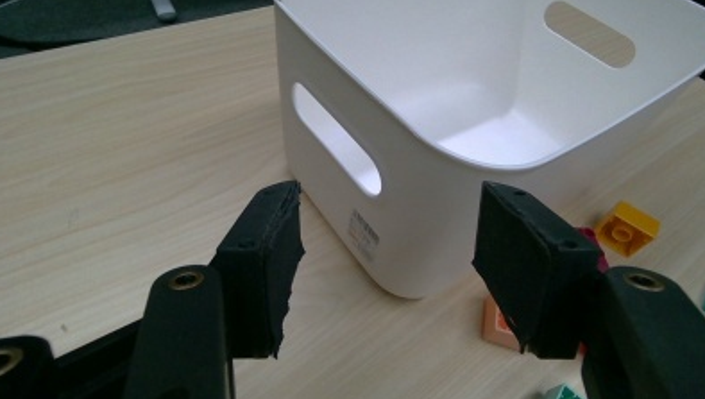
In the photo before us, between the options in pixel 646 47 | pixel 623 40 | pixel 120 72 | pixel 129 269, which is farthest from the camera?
pixel 623 40

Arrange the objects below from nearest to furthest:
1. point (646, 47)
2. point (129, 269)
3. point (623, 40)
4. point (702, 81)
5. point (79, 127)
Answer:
point (129, 269) < point (646, 47) < point (79, 127) < point (702, 81) < point (623, 40)

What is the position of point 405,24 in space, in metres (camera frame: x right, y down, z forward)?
(0.042, -0.141, 0.308)

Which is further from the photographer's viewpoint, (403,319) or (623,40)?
(623,40)

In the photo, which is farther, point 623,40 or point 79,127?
point 623,40

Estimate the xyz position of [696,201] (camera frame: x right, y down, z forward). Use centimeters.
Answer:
(32.1, 0.2, 35.4)

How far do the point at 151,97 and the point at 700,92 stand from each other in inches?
24.61

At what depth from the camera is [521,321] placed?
8.1 cm

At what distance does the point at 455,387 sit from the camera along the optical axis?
0.23 meters

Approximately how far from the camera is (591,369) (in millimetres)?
69

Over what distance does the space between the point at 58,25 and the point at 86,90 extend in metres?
1.47

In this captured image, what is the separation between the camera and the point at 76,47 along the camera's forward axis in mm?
386

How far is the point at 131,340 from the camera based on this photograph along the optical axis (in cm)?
6.7

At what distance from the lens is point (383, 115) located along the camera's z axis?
15.9 centimetres

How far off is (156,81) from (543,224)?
0.39 m

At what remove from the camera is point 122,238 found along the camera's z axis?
10.58 inches

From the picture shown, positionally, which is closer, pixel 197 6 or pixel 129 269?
pixel 129 269

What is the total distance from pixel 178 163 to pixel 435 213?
8.99 inches

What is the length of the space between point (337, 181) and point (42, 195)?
0.728 ft

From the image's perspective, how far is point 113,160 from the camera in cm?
30.8

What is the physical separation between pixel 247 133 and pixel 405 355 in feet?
0.73

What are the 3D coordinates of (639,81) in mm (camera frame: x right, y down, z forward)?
(220, -91, 291)

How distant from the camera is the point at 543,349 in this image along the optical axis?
0.08 meters
